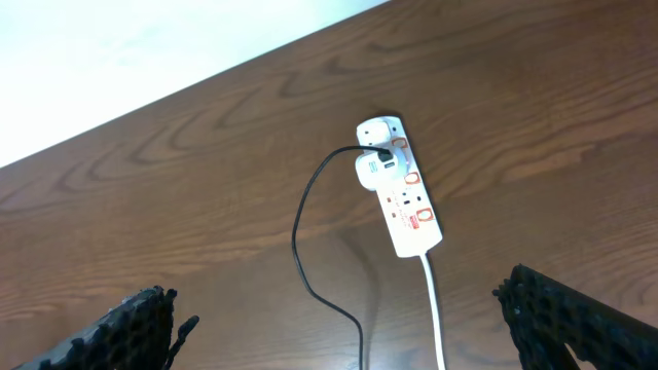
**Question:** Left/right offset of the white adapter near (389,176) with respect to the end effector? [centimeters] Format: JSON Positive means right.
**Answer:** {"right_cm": 8.3}

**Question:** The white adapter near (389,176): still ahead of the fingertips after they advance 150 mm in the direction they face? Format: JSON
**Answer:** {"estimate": true}

